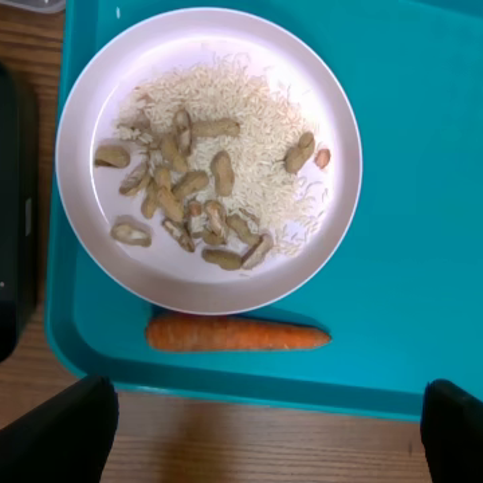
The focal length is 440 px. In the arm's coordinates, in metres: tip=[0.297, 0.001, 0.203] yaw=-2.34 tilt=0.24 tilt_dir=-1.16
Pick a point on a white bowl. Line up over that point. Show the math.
White bowl: pixel (179, 39)
Spot straight below the gripper: (241, 224)
Offset right in the image ~ -0.036 m
Offset up in the image ~ 0.112 m
Image right, in the arm's axes = (cos(yaw), sin(yaw)) = (cos(-2.34), sin(-2.34)) = (-0.696, -0.718)
Image up, in the arm's axes = (-sin(yaw), cos(yaw)) = (0.718, -0.696)
Move = offset right * image right + offset up * image up = -0.036 * (-0.696, -0.718) + 0.112 * (0.718, -0.696) = (0.105, -0.052) m
New position = tip + move = (0.297, 0.001) + (0.105, -0.052) = (0.402, -0.051) m
Length of the move = sqrt(0.105**2 + (-0.052)**2) = 0.117 m
Lined up already (within 0.02 m)? 0.117 >= 0.02, so no
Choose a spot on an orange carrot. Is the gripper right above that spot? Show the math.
Orange carrot: pixel (179, 333)
Spot straight below the gripper: (241, 224)
Offset right in the image ~ -0.041 m
Offset up in the image ~ -0.071 m
Image right, in the arm's axes = (cos(yaw), sin(yaw)) = (cos(-2.34), sin(-2.34)) = (-0.696, -0.718)
Image up, in the arm's axes = (-sin(yaw), cos(yaw)) = (0.718, -0.696)
Move = offset right * image right + offset up * image up = -0.041 * (-0.696, -0.718) + (-0.071) * (0.718, -0.696) = (-0.022, 0.079) m
New position = tip + move = (0.297, 0.001) + (-0.022, 0.079) = (0.275, 0.080) m
Length of the move = sqrt((-0.022)**2 + 0.079**2) = 0.082 m
Lined up (within 0.02 m)? 0.082 >= 0.02, so no
